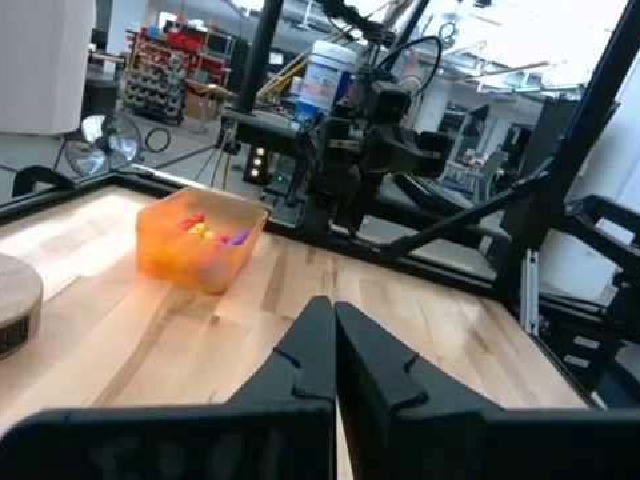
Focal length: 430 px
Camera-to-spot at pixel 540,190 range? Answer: 703 millimeters
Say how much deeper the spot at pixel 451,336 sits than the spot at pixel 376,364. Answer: 370 millimeters
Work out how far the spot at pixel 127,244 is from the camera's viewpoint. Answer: 407 millimeters
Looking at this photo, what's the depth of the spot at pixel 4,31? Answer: 236 millimeters
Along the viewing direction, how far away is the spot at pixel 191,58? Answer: 3131 millimeters
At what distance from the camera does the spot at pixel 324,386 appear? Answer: 64 millimeters
